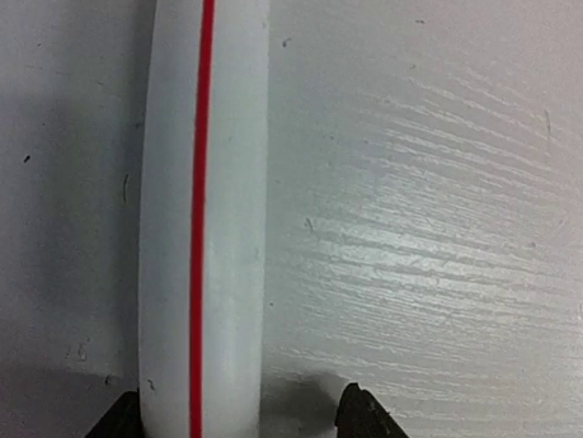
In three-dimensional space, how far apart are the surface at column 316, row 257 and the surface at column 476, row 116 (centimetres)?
5.8 cm

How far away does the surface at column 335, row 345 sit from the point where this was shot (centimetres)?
10.2 cm

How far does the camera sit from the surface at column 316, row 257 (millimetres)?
102 mm

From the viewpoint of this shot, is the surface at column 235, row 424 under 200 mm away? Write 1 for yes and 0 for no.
1

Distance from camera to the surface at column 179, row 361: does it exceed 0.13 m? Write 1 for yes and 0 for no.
0

